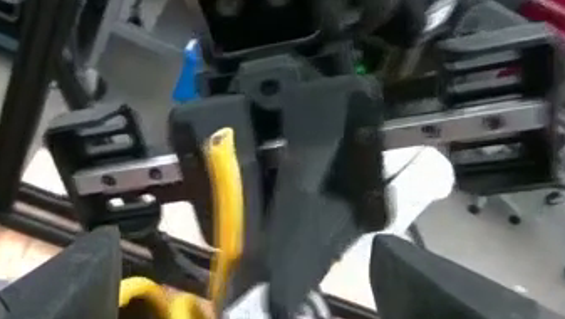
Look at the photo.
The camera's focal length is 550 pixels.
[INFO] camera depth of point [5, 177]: 56.8 cm
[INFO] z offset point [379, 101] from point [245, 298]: 5.9 cm
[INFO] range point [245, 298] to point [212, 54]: 11.2 cm
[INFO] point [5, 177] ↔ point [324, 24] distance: 49.5 cm
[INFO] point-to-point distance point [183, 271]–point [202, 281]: 2.7 cm
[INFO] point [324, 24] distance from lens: 20.1 cm
